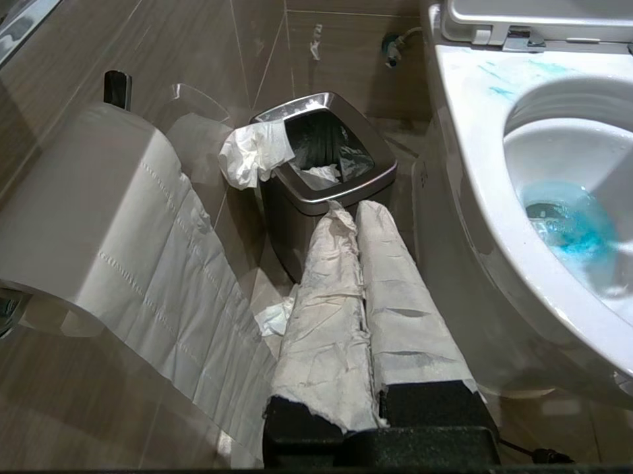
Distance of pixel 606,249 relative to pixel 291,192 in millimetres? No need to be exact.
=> 445
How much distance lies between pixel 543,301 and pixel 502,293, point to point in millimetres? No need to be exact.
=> 57
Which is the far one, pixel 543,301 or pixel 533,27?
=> pixel 533,27
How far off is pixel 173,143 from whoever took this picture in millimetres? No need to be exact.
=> 456
